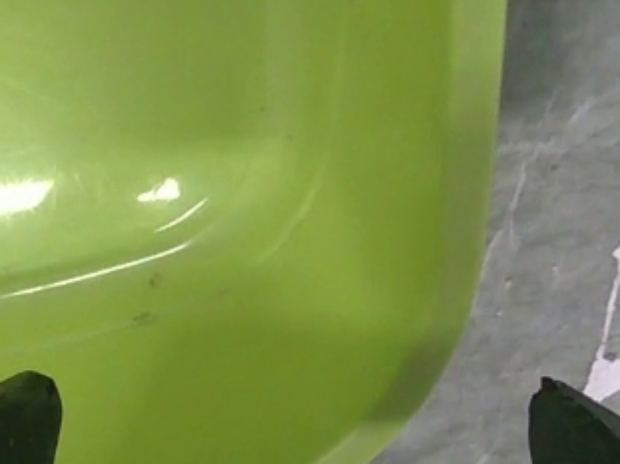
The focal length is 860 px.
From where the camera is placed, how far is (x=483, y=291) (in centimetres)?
23.9

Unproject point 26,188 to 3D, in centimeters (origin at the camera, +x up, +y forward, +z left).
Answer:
(1.0, 21.3, 6.9)

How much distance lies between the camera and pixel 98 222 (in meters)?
0.219

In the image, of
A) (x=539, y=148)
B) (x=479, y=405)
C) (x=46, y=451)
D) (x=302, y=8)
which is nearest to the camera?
(x=46, y=451)

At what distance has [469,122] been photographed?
135 mm

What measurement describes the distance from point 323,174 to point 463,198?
0.246ft

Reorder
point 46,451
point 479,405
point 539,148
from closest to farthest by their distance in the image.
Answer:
point 46,451 → point 539,148 → point 479,405

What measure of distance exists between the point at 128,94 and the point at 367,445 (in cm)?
10.3

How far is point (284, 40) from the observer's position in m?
0.206

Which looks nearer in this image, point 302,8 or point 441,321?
point 441,321

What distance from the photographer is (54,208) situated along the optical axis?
0.710 ft

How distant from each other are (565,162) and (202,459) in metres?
0.123

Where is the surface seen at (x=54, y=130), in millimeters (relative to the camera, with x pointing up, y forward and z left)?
(24, 209, 61)

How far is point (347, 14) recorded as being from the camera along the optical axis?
0.626 ft

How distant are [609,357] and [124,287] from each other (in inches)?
5.58

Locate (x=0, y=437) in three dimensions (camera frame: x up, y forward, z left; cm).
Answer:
(-2.9, 12.1, 4.4)

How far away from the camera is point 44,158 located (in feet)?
0.694

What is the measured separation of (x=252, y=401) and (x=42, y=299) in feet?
0.242

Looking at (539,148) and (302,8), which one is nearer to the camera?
(302,8)

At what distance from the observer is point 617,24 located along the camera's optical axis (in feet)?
0.703

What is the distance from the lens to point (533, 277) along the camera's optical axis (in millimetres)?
239

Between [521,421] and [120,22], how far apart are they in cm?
16.1
